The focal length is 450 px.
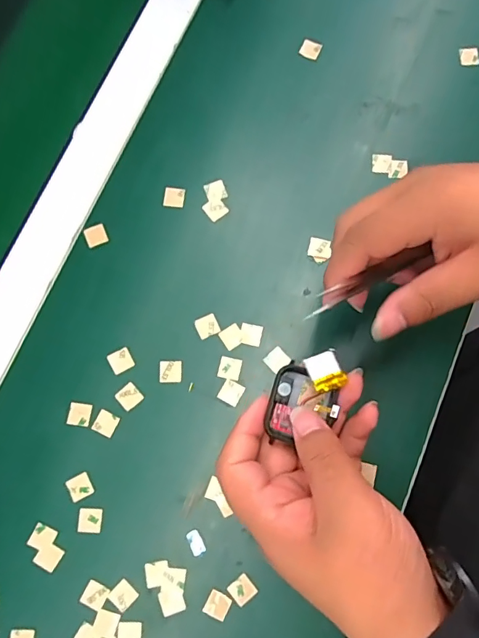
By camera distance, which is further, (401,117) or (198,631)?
(401,117)

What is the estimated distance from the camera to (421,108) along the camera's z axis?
0.364m

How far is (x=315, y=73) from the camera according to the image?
0.382 m

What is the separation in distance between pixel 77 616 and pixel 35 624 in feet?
0.095

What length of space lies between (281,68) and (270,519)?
350 millimetres

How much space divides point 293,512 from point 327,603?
44mm

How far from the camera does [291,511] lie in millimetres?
217

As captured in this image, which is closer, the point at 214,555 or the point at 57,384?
the point at 214,555

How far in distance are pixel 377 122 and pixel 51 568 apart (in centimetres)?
40.9

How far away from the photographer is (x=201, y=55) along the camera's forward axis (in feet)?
1.290

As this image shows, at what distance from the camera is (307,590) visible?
20.7cm

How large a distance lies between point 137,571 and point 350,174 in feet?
1.079

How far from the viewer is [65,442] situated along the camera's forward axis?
1.061ft

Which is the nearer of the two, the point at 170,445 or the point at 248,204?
the point at 170,445

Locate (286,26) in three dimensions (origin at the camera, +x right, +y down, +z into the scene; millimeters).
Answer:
(42, -246, 396)

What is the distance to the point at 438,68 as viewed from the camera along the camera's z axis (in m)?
0.369

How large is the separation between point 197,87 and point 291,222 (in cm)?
14.1

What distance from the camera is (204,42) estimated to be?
397mm

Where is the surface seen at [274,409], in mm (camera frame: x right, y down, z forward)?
(20, 53, 252)

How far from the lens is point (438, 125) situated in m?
0.362

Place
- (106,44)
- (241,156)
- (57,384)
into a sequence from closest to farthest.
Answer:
1. (57,384)
2. (241,156)
3. (106,44)

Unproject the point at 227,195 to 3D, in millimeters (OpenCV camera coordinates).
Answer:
(-8, -95, 360)

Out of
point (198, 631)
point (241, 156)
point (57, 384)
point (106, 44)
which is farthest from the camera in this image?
point (106, 44)
